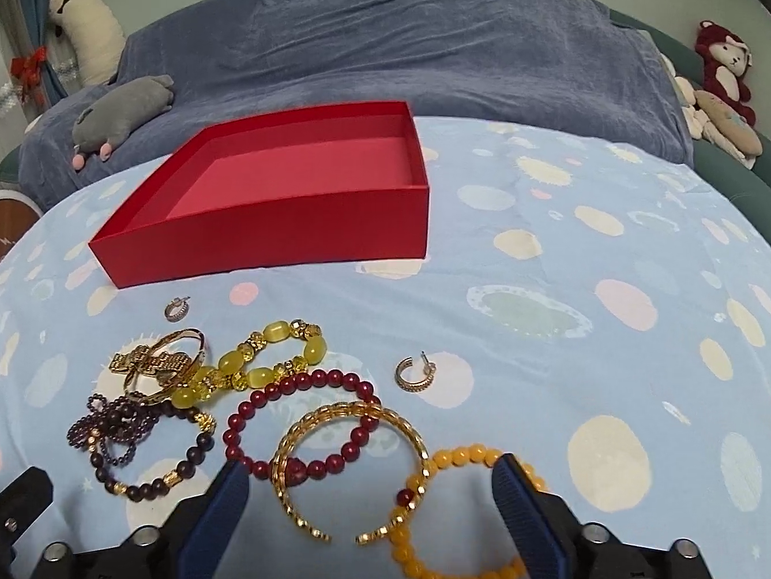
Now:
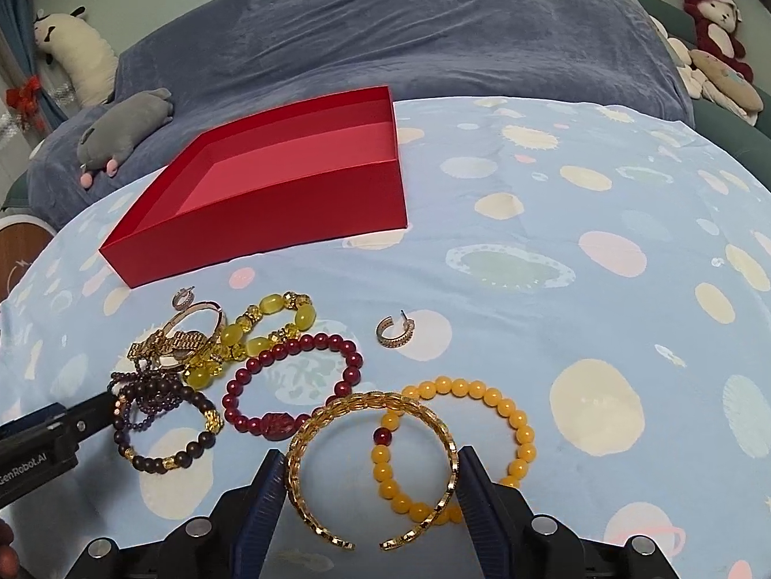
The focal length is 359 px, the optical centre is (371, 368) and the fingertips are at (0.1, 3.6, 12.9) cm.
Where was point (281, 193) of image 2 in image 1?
[293, 205]
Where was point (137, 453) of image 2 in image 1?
[121, 482]
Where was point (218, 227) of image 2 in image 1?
[224, 235]
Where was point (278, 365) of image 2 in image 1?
[286, 400]
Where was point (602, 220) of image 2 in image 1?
[616, 268]
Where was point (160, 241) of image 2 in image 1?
[155, 242]
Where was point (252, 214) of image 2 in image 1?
[263, 225]
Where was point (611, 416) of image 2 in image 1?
[623, 472]
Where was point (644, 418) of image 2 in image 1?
[651, 474]
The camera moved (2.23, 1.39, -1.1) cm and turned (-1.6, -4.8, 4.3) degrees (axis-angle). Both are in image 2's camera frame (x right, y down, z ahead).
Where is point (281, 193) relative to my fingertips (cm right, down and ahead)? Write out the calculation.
Same point in image 1: (293, 205)
Lens distortion: too large to triangulate
Estimated depth ≈ 19.4 cm
Right of the camera ≈ -5.4 cm
Down from the camera ≈ -10.6 cm
From the fingertips = (right, down, depth) - fingertips = (-5.4, -10.6, 19.4) - (0.1, 3.6, 12.9) = (-5.5, -14.2, 6.5) cm
Is that point where the fingertips would close? no
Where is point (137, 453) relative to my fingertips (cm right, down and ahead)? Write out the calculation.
Same point in image 1: (121, 482)
Lens distortion: large, but it has little effect on this depth
With the camera's turn undone = (121, 482) rotated by (1.6, 4.8, -4.3) degrees = (173, 482)
Parallax in x = 173 - 137 = 36 px
Pixels from centre = 173 - 371 = -198 px
Depth = (focal length * move right - pixels from centre * move ahead) / parallax = (359 * 2.23 - (-198) * (-1.1)) / 36 = (800.57 - 217.8) / 36 = 582.77 / 36 = 16.2 cm
Right of the camera ≈ -12.8 cm
Down from the camera ≈ 4.6 cm
From the fingertips = (right, down, depth) - fingertips = (-12.8, 4.6, 16.2) - (0.1, 3.6, 12.9) = (-12.9, 1.0, 3.3) cm
Is that point where the fingertips would close? no
